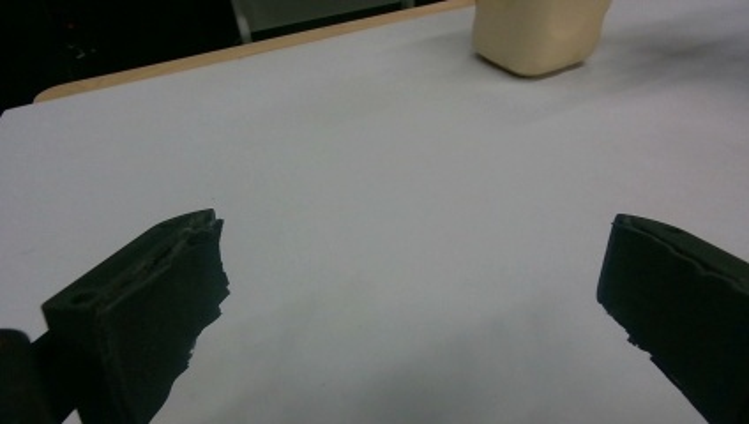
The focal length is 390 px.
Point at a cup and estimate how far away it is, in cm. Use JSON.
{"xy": [539, 34], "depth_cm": 27.9}
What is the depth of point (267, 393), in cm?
14.0
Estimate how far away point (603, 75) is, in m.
0.309
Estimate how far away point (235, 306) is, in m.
0.168
